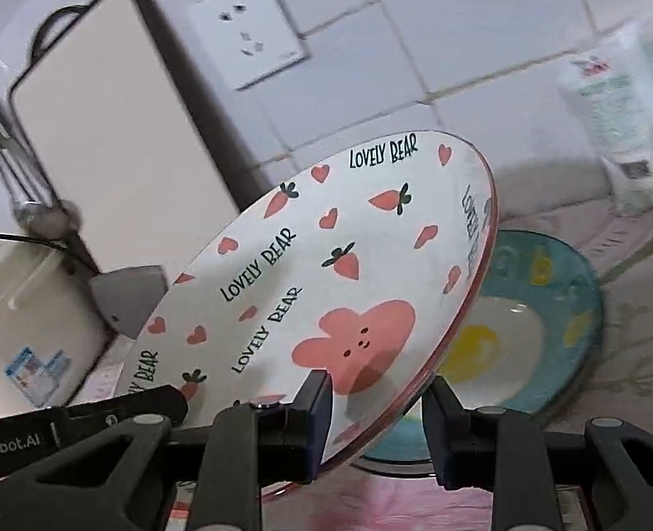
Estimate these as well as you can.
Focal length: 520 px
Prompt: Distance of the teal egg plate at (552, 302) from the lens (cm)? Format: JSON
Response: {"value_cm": 31.8}

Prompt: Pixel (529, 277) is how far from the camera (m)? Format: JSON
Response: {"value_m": 0.344}

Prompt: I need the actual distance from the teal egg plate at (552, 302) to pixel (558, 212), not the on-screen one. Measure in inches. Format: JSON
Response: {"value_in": 5.6}

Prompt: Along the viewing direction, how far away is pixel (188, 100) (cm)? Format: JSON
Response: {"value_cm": 50.0}

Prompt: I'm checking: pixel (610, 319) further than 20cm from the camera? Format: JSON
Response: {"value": true}

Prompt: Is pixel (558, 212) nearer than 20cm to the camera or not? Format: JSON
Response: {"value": false}

